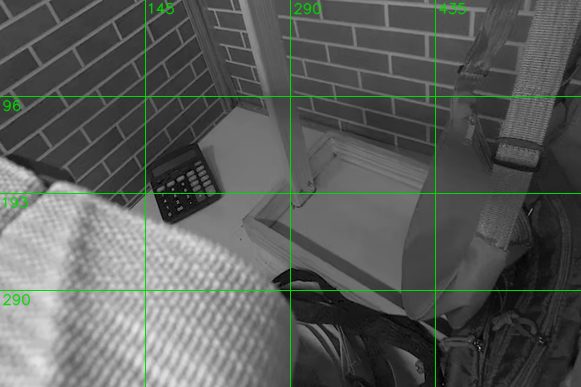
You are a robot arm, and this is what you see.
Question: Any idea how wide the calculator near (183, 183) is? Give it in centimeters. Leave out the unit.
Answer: 11.7

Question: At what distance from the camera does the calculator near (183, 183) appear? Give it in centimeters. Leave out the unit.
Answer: 82.6

